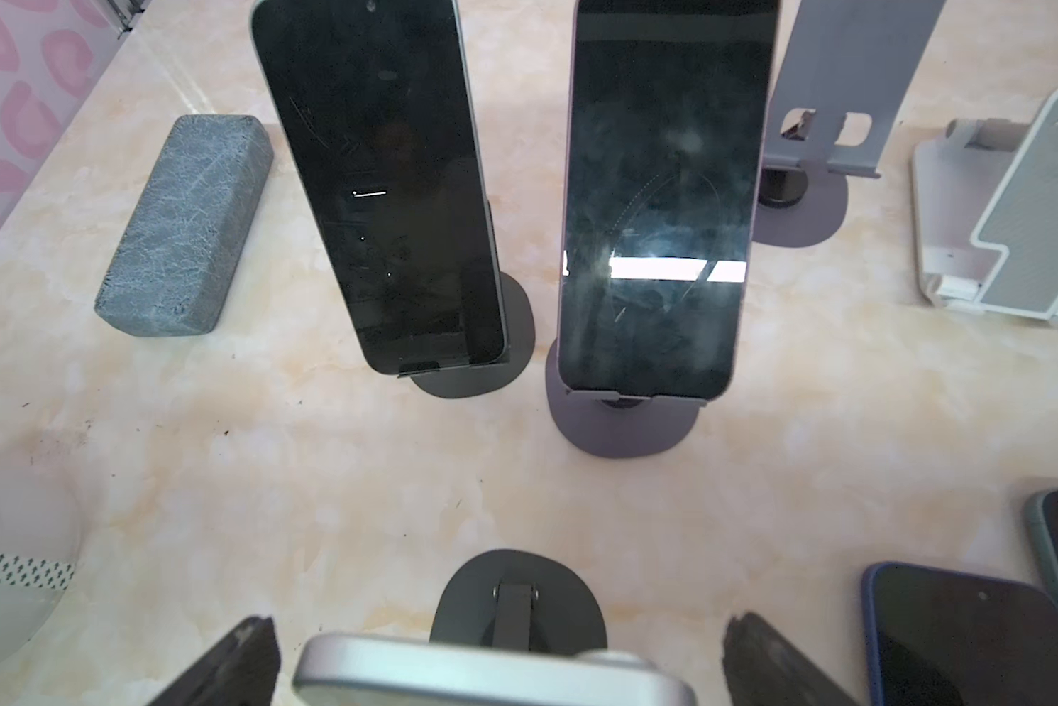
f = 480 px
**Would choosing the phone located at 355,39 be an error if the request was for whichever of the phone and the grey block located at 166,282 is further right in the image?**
no

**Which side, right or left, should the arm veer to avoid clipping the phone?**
right

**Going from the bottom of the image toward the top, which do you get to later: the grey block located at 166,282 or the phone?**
the phone

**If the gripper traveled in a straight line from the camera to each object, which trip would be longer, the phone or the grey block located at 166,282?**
the grey block

